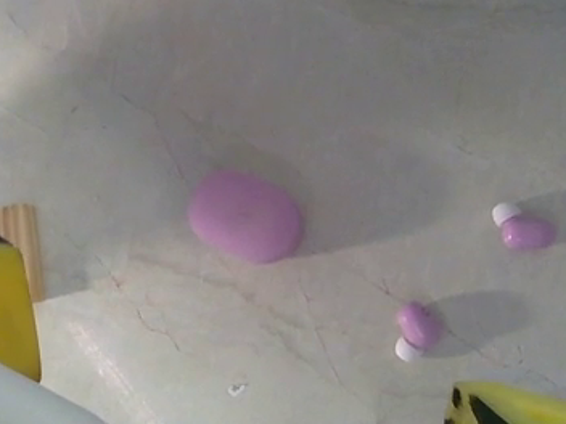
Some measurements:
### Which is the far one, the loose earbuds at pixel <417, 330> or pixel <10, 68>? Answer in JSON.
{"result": "pixel <10, 68>"}

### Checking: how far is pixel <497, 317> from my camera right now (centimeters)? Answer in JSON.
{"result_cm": 31.3}

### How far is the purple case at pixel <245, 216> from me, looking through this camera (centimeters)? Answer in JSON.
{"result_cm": 32.9}

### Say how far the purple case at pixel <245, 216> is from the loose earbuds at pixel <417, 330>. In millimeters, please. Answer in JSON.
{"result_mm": 99}

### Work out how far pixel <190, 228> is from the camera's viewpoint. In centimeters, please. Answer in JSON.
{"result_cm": 35.3}

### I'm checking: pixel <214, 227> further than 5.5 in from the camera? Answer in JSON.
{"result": true}

